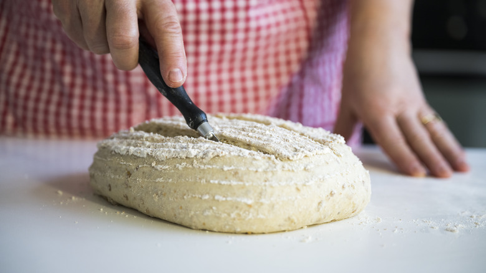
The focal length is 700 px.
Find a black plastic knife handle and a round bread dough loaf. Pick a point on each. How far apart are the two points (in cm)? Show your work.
Black plastic knife handle: at (167, 91), depth ≈ 56.5 cm
Round bread dough loaf: at (231, 174), depth ≈ 51.1 cm
Offset in the image plane ≈ 8.4 cm
Depth offset = 56.5 − 51.1 = 5.4 cm
Straight-line distance = √(offset in the image plane² + depth offset²) = √(8.4² + 5.4²) = 10.0 cm
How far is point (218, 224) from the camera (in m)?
0.508
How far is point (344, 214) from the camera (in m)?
0.538
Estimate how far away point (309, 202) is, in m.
0.514
